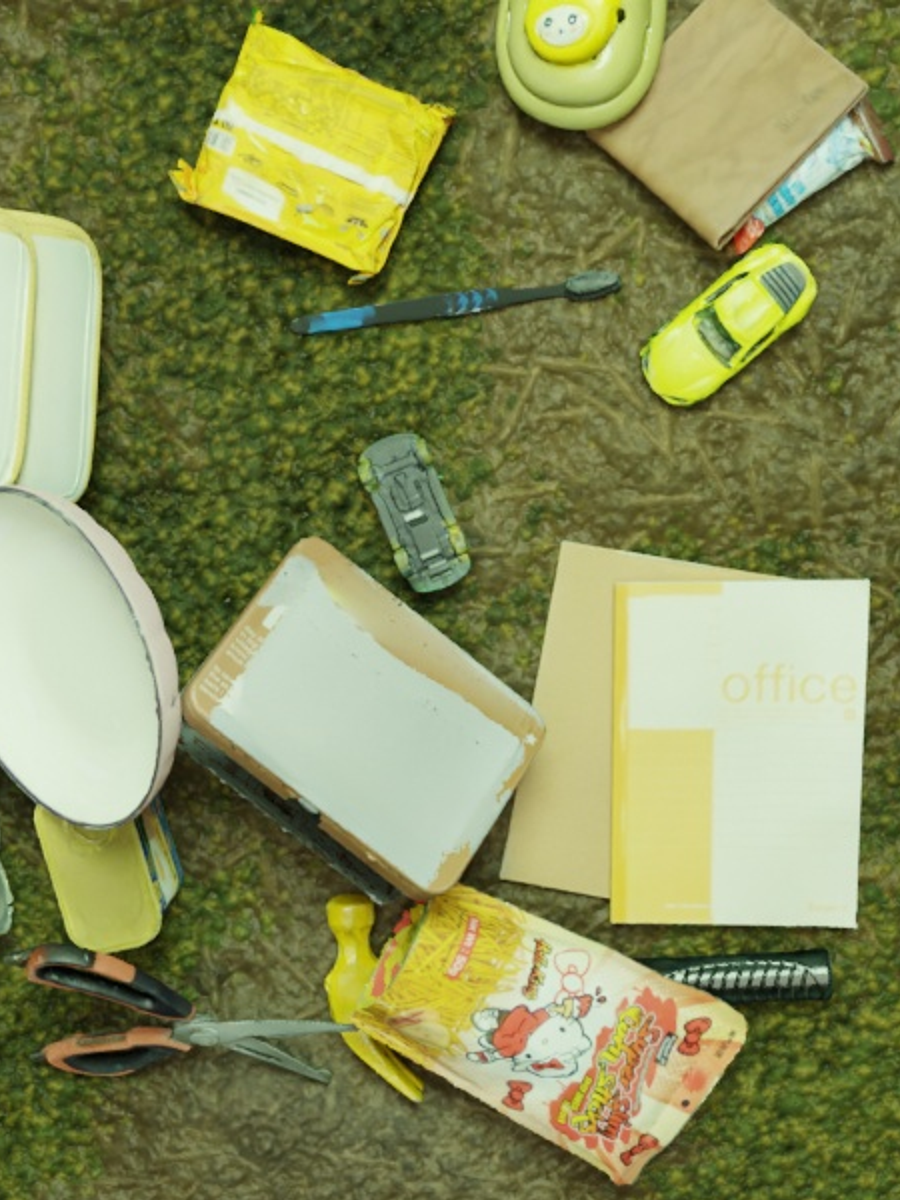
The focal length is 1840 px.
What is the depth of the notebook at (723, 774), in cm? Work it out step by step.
Edge pixels: (738, 579), (738, 925)
Physical size ≈ 20.1 cm
Apparent size = 925 − 579 = 346 px
Distance from the camera = focal length × physical size ÷ apparent size = 1840 × 20.1 ÷ 346 = 106.9 cm
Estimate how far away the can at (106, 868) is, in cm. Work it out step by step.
Edge pixels: (143, 810), (142, 945)
Physical size ≈ 8.0 cm
Apparent size = √((143 − 142)² + (945 − 810)²) = 135 px
Distance from the camera = focal length × physical size ÷ apparent size = 1840 × 8.0 ÷ 135 = 109.0 cm
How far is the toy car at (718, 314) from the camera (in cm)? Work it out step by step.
Edge pixels: (652, 389), (804, 262)
Physical size ≈ 11.0 cm
Apparent size = √((804 − 652)² + (389 − 262)²) = 198 px
Distance from the camera = focal length × physical size ÷ apparent size = 1840 × 11.0 ÷ 198 = 102.2 cm
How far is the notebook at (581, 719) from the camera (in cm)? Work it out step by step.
Edge pixels: (664, 557), (603, 897)
Physical size ≈ 20.3 cm
Apparent size = √((664 − 603)² + (897 − 557)²) = 345 px
Distance from the camera = focal length × physical size ÷ apparent size = 1840 × 20.3 ÷ 345 = 108.3 cm
